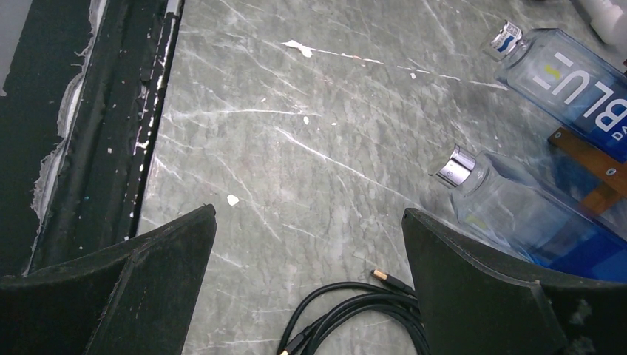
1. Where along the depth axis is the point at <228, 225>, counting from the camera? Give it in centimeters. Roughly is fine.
~28 centimeters
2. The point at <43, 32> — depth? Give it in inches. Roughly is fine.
~11 inches
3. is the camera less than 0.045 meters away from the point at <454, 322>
No
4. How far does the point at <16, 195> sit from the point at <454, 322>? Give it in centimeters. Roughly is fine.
~31 centimeters
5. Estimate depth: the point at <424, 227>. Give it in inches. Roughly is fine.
~5 inches
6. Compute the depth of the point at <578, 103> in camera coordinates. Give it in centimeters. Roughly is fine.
~30 centimeters
